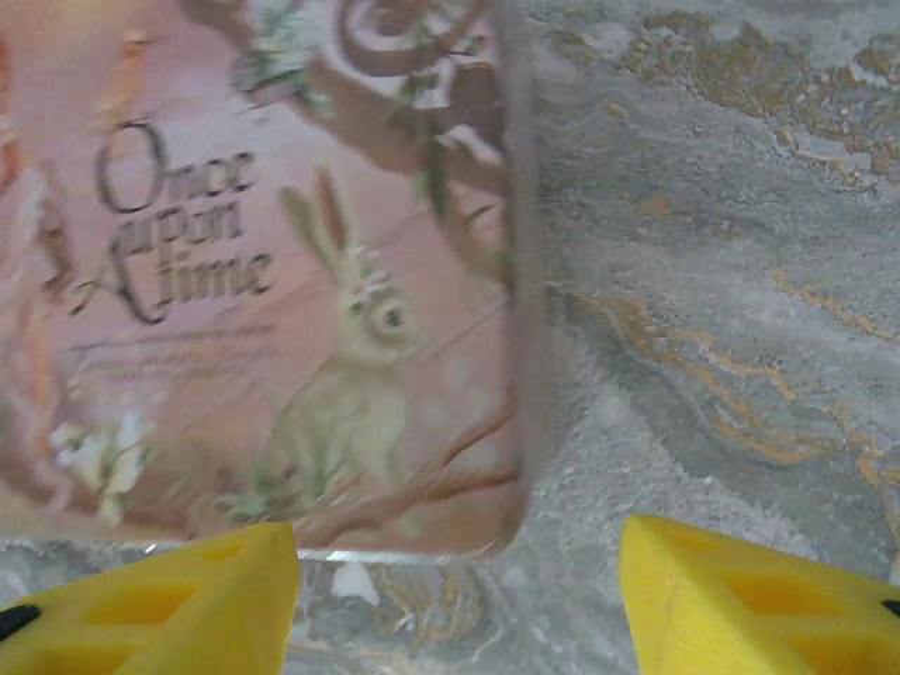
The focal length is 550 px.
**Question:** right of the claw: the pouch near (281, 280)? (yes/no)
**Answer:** No

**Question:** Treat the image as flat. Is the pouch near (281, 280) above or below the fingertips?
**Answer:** The pouch near (281, 280) appears above the fingertips in the image.

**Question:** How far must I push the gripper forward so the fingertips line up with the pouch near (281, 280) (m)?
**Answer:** 0.066 m more.

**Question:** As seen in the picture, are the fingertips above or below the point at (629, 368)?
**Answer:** In the picture, the fingertips are below the point at (629, 368).

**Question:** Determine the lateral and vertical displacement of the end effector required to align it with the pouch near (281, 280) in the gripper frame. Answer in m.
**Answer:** It's 0.046 m to the left and 0.024 m up in the gripper's frame.

